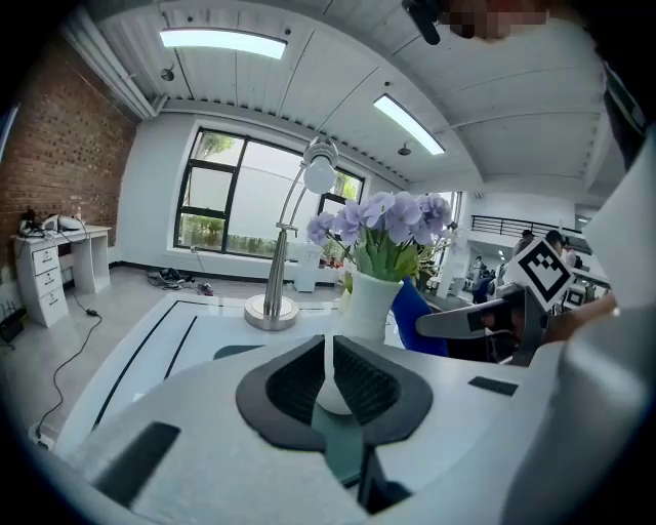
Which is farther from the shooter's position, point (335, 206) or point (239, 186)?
point (335, 206)

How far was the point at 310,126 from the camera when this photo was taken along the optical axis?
2241mm

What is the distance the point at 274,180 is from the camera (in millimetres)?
2678

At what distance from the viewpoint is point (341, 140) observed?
2.546 meters

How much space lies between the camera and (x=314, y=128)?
2286 millimetres

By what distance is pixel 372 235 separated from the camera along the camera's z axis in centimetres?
15.1

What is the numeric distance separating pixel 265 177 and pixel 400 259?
316.2 cm

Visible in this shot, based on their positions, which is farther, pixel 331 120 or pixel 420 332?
pixel 331 120

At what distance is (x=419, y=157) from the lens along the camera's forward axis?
7.740 feet

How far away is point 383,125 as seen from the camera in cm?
185.0

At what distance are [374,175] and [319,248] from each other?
223.2cm

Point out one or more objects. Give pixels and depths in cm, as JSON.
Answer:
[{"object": "pot", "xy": [368, 303], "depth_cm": 16.5}]

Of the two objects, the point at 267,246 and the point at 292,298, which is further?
the point at 267,246

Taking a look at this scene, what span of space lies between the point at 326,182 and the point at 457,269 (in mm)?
4105

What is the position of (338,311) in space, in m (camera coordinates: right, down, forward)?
(0.036, 0.175, 0.527)

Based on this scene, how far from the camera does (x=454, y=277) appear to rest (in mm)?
3042

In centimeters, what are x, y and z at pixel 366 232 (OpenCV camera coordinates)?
(3.9, -3.0, 15.4)

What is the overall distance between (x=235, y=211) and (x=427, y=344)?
3.144 metres
